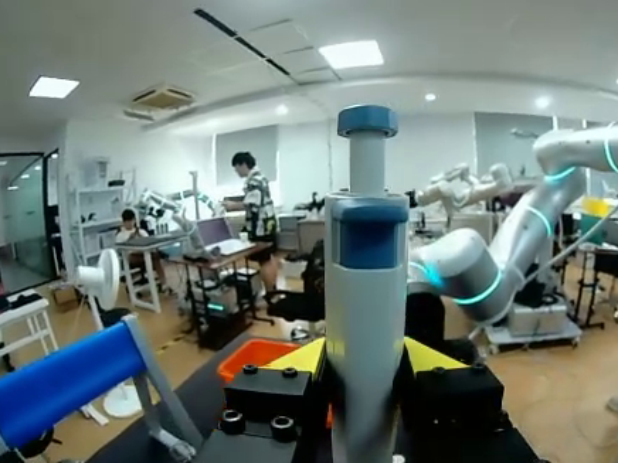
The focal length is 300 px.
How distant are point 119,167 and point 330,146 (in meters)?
3.787

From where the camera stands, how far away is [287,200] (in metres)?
5.695

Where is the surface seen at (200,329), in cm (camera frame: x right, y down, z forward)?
(-91.6, 79.2, 228.5)

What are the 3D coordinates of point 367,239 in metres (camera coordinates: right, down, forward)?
(0.016, 0.002, 0.080)

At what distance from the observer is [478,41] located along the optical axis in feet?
7.165

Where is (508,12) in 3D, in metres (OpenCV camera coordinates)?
(1.500, -1.810, 1.534)

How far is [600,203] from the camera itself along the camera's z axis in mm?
2848

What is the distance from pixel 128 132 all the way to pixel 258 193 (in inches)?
137.01

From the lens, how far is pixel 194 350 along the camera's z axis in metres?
2.187

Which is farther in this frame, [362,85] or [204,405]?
[362,85]

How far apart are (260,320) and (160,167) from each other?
3954 mm

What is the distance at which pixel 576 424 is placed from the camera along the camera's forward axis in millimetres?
822

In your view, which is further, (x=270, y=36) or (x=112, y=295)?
(x=270, y=36)

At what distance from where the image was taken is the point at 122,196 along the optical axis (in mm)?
4338

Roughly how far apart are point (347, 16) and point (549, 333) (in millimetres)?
2979

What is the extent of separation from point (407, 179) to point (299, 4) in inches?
141.23

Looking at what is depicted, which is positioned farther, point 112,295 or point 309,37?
point 309,37

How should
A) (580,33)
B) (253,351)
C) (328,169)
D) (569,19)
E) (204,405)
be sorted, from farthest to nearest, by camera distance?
(328,169) > (580,33) > (569,19) > (253,351) > (204,405)

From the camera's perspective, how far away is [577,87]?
2.453m

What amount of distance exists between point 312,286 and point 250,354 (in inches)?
53.81

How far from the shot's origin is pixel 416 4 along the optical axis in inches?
69.43

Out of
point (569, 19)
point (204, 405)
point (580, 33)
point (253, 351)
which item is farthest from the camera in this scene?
point (580, 33)

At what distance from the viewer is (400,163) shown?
4.850 meters
